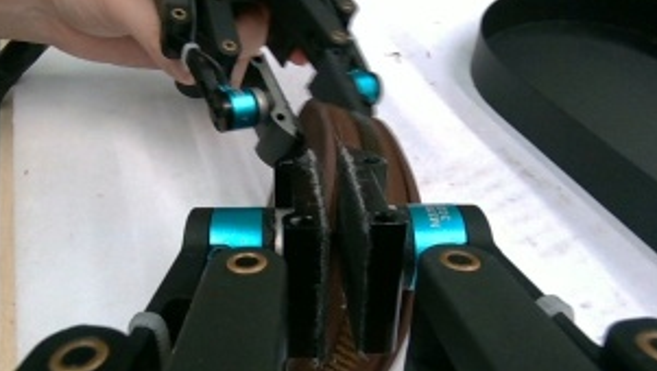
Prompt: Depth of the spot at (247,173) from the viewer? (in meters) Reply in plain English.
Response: Seen from the camera, the spot at (247,173) lies at a depth of 0.261 m.

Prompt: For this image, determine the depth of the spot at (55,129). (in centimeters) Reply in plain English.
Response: The range from the camera to the spot at (55,129) is 28.6 cm.

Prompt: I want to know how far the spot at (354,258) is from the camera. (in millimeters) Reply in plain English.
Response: The distance from the camera to the spot at (354,258) is 92 mm.

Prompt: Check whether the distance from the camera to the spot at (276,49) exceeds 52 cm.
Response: No

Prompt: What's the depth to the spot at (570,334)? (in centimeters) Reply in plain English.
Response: The distance between the lens and the spot at (570,334) is 6.9 cm.

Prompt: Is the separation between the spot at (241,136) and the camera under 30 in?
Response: Yes

